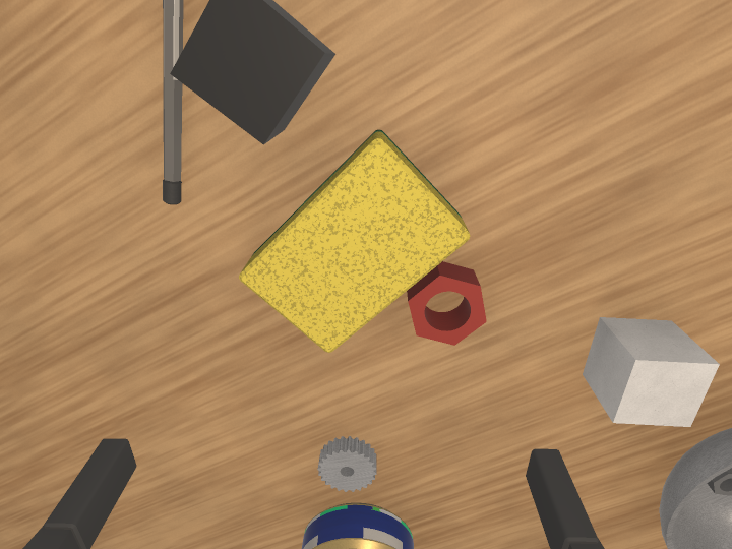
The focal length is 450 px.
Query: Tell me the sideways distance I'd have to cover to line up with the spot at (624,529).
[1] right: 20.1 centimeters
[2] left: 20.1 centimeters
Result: [1] right: 20.1 centimeters
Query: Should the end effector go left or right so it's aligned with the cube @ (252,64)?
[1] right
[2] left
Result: [2] left
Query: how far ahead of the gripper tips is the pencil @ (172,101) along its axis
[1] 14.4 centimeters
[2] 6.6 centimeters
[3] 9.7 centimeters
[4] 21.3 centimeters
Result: [1] 14.4 centimeters
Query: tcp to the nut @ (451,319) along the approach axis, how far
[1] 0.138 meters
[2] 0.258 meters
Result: [1] 0.138 meters
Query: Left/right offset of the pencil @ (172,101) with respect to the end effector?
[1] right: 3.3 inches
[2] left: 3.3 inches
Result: [2] left: 3.3 inches
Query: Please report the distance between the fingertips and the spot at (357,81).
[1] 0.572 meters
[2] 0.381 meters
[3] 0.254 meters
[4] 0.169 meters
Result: [4] 0.169 meters
